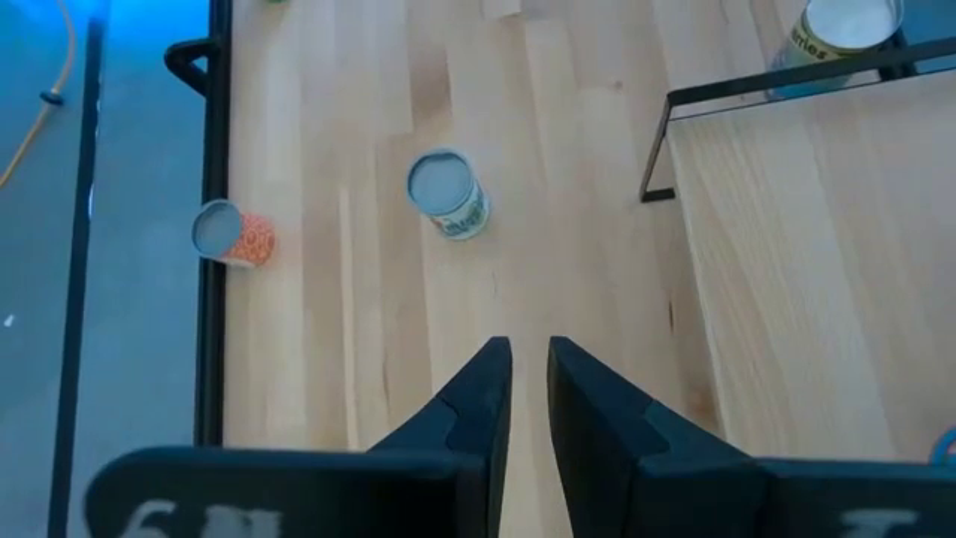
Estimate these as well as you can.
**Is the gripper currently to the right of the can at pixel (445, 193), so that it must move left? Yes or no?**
Yes.

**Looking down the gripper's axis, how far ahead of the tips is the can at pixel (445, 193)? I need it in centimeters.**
About 34.7 centimeters.

